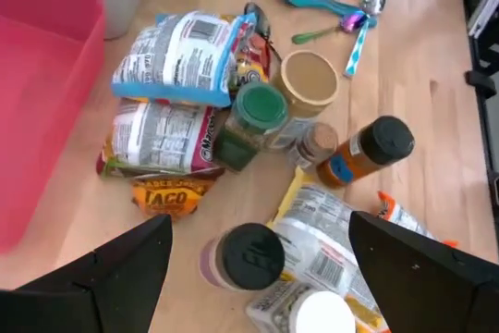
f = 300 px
Length of the orange spice bottle at x=380, y=146?

4.2 in

width of the green-lidded jar?

1.4 in

I need the width of the orange spice bottle at x=380, y=146.

1.6 in

What is the distance between the camera and the green-lidded jar?

9.4 in

Which has the larger distance to the camera, the orange spice bottle at x=380, y=146 or the white round cap?

the orange spice bottle

